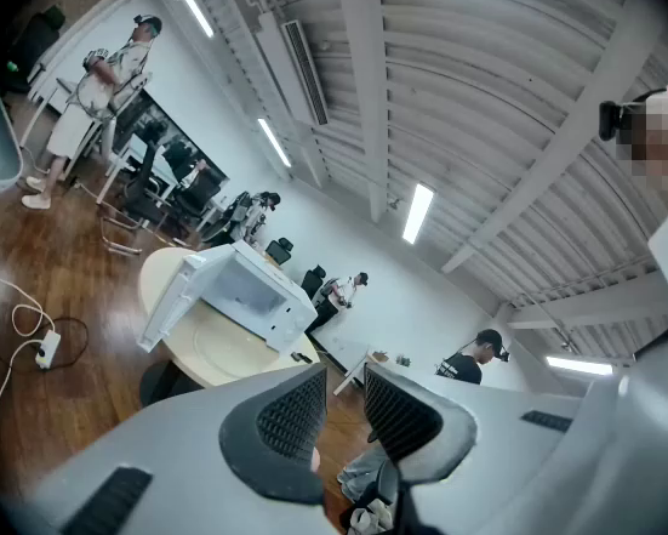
The camera is separated from pixel (410, 296) by 3.2 m.
Between pixel (444, 157) and pixel (274, 260), the one that comes first in depth is pixel (444, 157).
Comparing pixel (365, 239) with pixel (489, 186), the nearer to the camera is pixel (489, 186).
Going straight from pixel (216, 303) to pixel (489, 186) covers 2.5 m.
